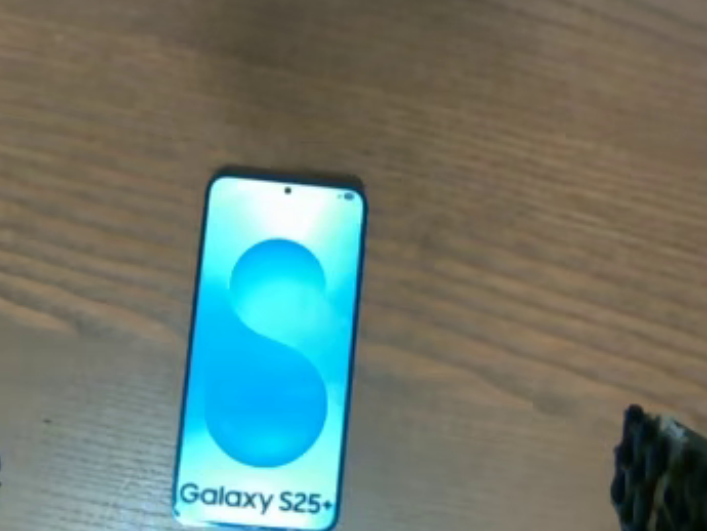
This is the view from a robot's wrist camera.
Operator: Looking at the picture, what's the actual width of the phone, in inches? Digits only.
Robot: 3.0
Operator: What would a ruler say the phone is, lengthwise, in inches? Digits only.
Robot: 6.3
